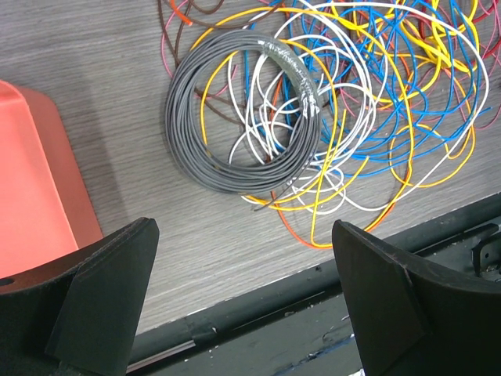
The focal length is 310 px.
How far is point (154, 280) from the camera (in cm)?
25.0
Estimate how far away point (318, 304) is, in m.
0.309
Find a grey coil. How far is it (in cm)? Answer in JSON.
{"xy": [214, 174], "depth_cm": 23.4}
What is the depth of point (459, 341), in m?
0.062
